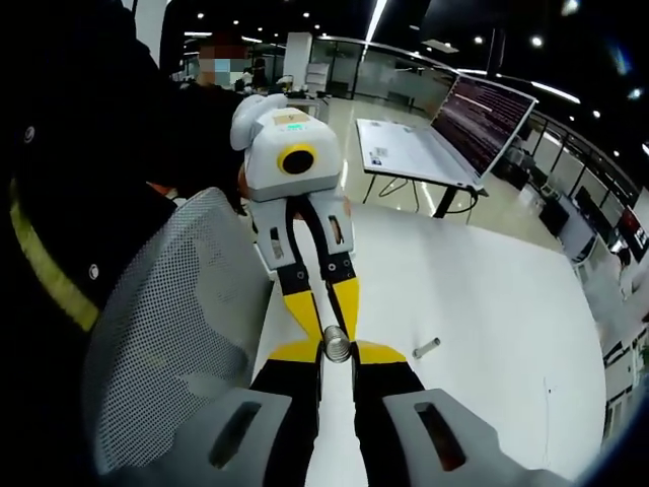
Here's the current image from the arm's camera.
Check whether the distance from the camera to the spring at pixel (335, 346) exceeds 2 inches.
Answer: yes
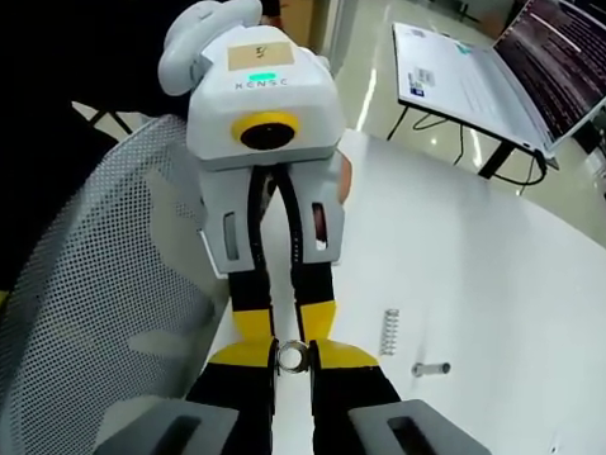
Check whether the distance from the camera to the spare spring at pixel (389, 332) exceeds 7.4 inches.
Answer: yes
